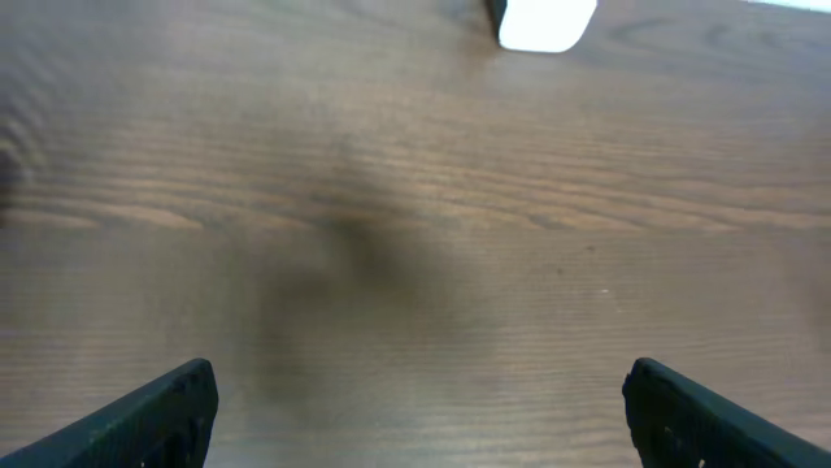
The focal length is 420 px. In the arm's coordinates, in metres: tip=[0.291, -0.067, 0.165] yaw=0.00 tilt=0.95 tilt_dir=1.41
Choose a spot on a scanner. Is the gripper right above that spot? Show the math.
Scanner: at (545, 20)
Spot straight below the gripper: (352, 426)
Offset right in the picture ≈ 0.149 m
Offset up in the picture ≈ 0.344 m
Picture right, in the arm's axes = (cos(yaw), sin(yaw)) = (cos(0.00), sin(0.00)) = (1.000, 0.000)
Picture up, in the arm's axes = (-sin(yaw), cos(yaw)) = (0.000, 1.000)
Move = offset right × picture right + offset up × picture up = 0.149 × (1.000, 0.000) + 0.344 × (0.000, 1.000) = (0.149, 0.344) m
New position = tip + move = (0.291, -0.067) + (0.149, 0.344) = (0.440, 0.277) m
Length of the move = √(0.149² + 0.344²) = 0.375 m
Lined up (within 0.02 m)? 0.375 ≥ 0.02, so no
